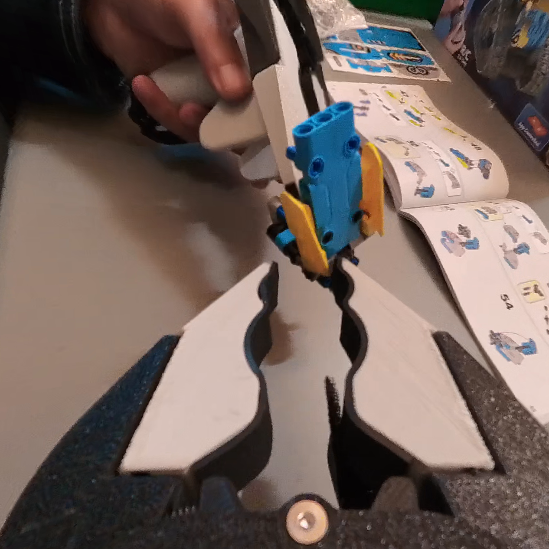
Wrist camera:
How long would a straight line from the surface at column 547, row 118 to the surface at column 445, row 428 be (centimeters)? ~44.9 cm
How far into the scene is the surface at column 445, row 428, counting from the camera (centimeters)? ~6.4 cm
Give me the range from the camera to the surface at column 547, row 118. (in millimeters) ~365 mm
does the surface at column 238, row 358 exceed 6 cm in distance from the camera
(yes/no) yes
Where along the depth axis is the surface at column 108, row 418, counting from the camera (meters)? ~0.074 m
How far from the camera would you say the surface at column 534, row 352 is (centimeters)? ~22.7 cm
